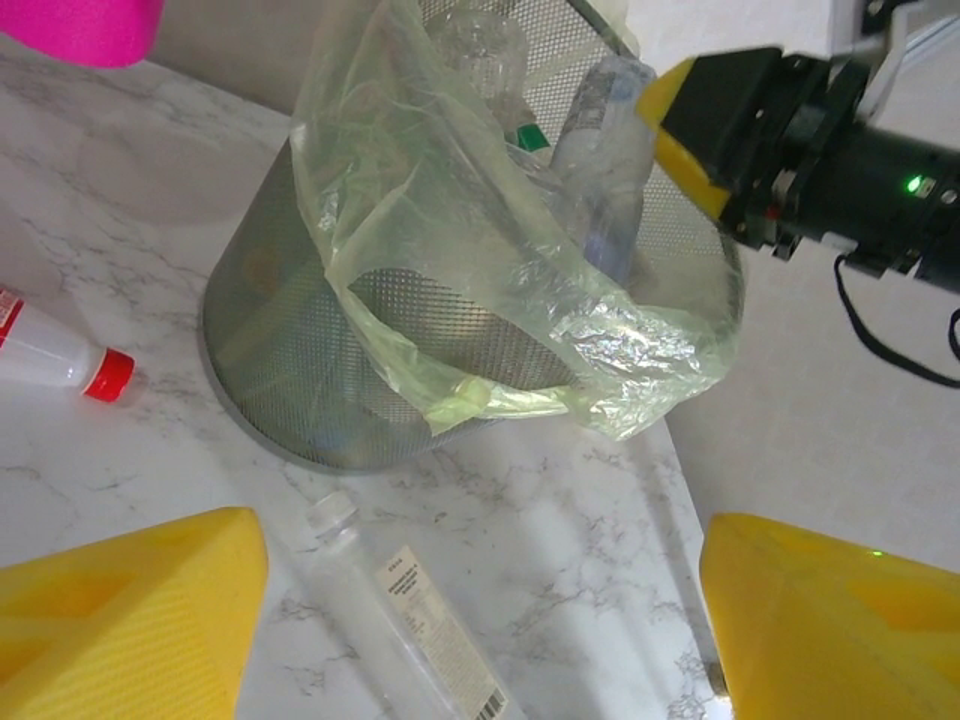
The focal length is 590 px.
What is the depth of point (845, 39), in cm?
27.5
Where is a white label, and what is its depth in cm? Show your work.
Pixel: (444, 644)
Edges: (423, 650), (460, 626)
Size in pixels = √((460 - 423)² + (650 - 626)²) = 44 px
Real size ≈ 2.9 cm
Depth = focal length · real size / size in pixels = 590 · 2.9 / 44 = 38.9 cm
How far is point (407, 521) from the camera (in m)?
0.461
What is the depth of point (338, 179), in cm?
23.5
